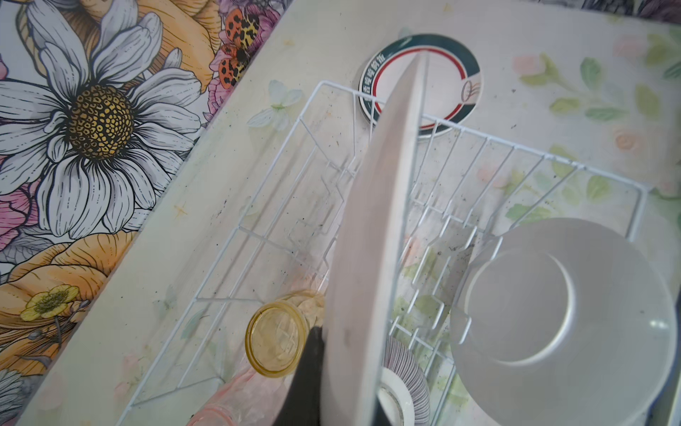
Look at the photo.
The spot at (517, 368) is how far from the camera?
about 186 millimeters

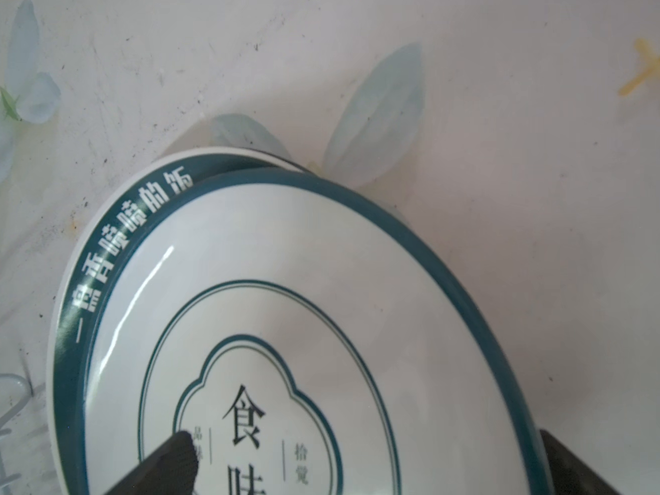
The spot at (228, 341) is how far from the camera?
about 130 millimeters

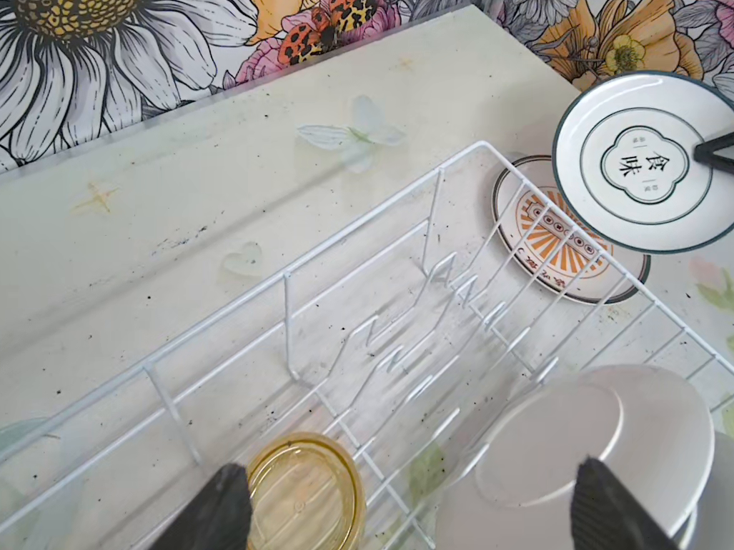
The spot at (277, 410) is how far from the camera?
about 375 millimeters

